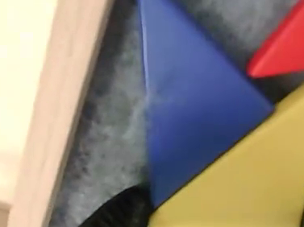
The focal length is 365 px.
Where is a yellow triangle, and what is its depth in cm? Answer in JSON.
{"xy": [241, 209], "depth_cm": 10.7}
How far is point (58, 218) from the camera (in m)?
0.127
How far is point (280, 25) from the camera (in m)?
0.091
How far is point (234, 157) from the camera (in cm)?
10.2
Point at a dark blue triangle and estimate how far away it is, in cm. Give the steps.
Position in the image: (185, 95)
Edge pixels: (145, 88), (249, 81)
Apparent size = √((249 - 145)² + (88 - 81)²) = 104 px
Real size ≈ 2.7 cm
Distance = focal length × real size / apparent size = 365 × 2.7 / 104 = 9.5 cm
